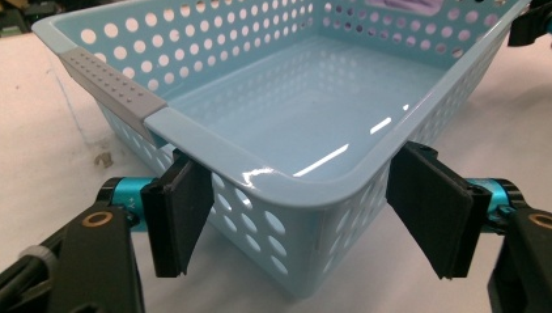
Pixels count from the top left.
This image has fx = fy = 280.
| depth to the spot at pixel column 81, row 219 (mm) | 65 |
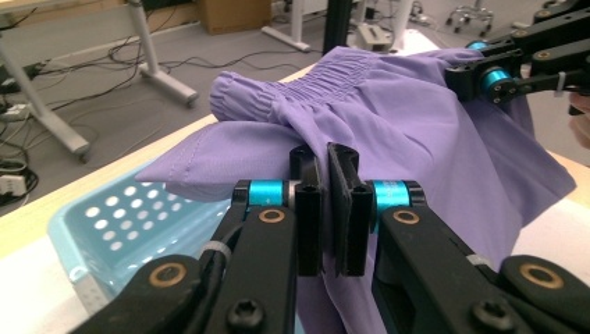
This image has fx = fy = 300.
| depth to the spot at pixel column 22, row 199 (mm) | 1152 |
